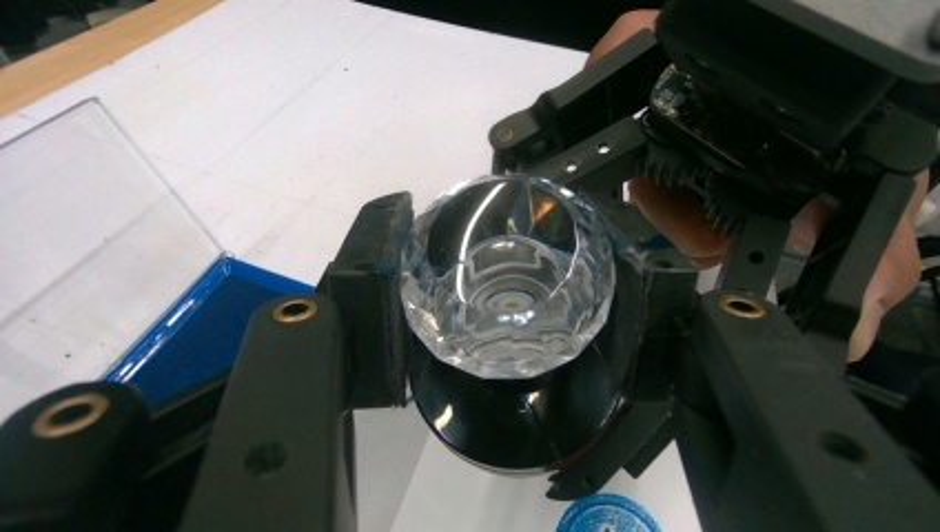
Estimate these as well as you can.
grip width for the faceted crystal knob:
3.8 cm
